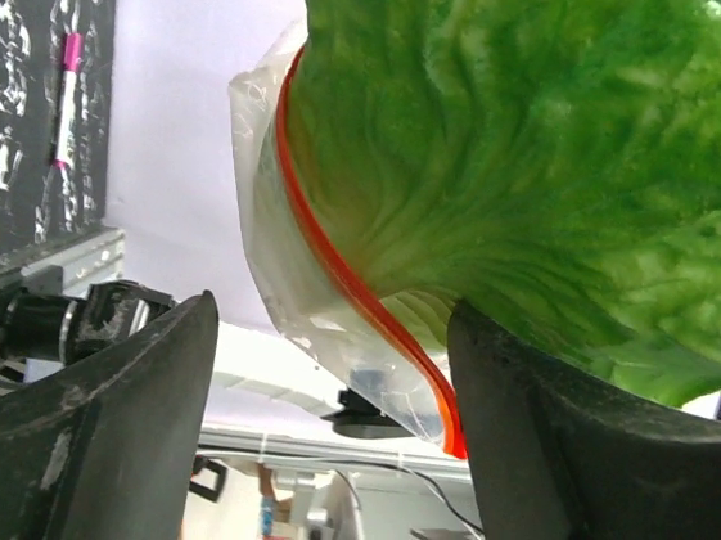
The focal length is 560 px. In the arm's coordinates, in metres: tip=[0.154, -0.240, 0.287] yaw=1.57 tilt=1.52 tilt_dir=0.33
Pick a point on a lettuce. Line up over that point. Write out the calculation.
Lettuce: pixel (582, 166)
Going straight down, the gripper lands at: (328, 306)
Offset right in the picture ≈ 0.054 m
Offset up in the picture ≈ 0.012 m
Picture right, in the arm's axes = (cos(yaw), sin(yaw)) = (cos(1.57), sin(1.57)) = (0.001, 1.000)
Picture up, in the arm's axes = (-sin(yaw), cos(yaw)) = (-1.000, 0.001)
Move = offset right × picture right + offset up × picture up = 0.054 × (0.001, 1.000) + 0.012 × (-1.000, 0.001) = (-0.012, 0.054) m
New position = tip + move = (0.154, -0.240) + (-0.012, 0.054) = (0.142, -0.186) m
Length of the move = √((-0.012)² + 0.054²) = 0.055 m
Lined up already (within 0.02 m)? 0.055 ≥ 0.02, so no
